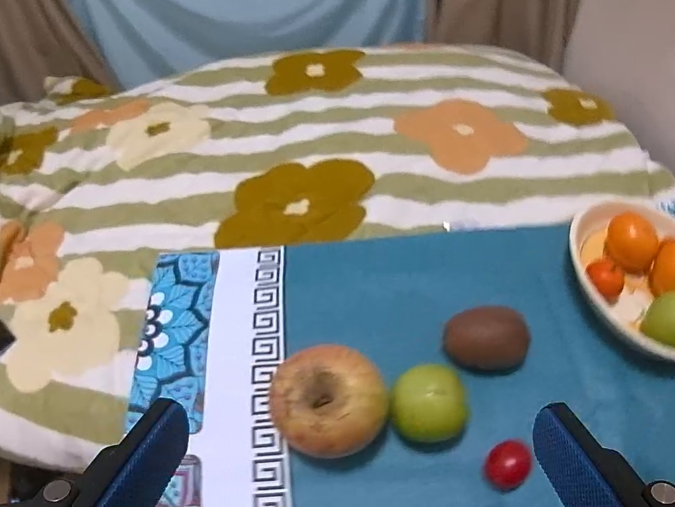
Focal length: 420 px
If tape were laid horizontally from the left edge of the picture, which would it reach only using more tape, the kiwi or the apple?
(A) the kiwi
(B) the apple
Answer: (A) the kiwi
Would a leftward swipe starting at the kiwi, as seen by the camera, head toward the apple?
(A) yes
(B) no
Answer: (A) yes
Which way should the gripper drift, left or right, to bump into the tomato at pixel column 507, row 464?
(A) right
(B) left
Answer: (A) right
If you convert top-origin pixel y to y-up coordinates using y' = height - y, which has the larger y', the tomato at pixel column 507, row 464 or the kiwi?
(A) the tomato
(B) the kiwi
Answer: (B) the kiwi
